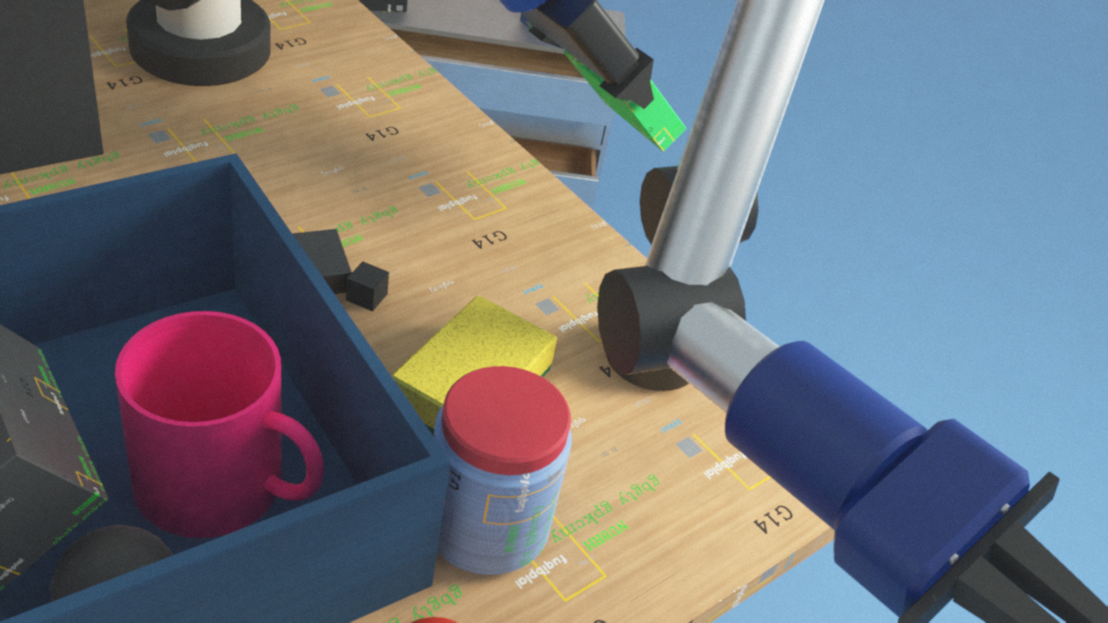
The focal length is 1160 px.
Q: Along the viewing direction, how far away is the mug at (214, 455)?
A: 65.8 centimeters.
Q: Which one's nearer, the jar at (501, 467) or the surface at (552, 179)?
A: The jar at (501, 467).
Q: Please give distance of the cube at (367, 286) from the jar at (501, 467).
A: 26.0 centimeters.
